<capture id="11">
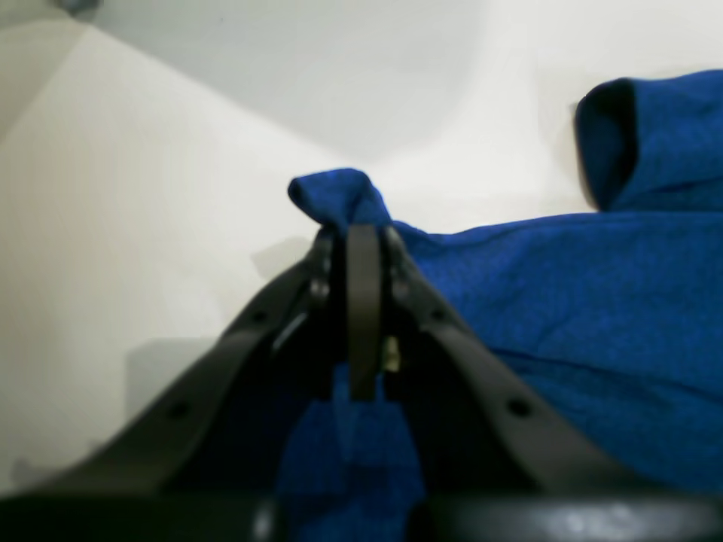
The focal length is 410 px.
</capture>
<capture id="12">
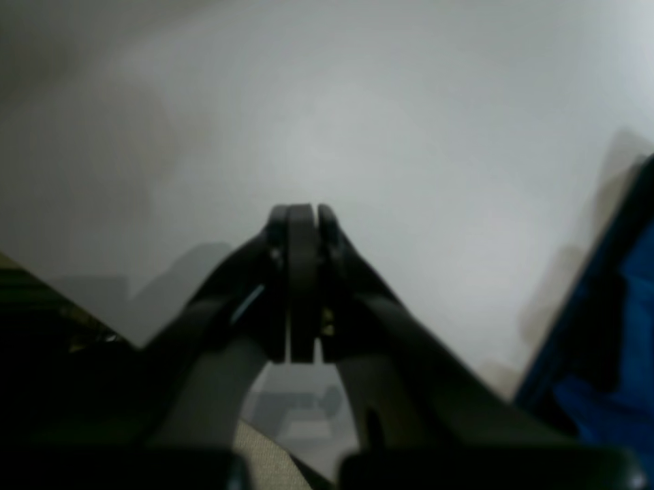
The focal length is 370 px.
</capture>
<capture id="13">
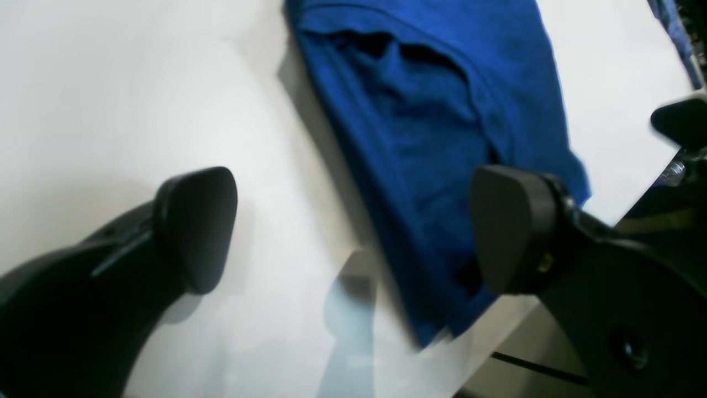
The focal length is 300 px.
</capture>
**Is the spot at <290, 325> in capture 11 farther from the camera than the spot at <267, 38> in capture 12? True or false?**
false

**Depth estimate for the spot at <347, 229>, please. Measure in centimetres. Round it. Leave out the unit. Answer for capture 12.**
19

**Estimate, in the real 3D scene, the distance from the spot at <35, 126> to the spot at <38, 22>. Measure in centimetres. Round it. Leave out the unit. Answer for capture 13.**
5

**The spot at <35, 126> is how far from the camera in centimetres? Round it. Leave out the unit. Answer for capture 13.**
12

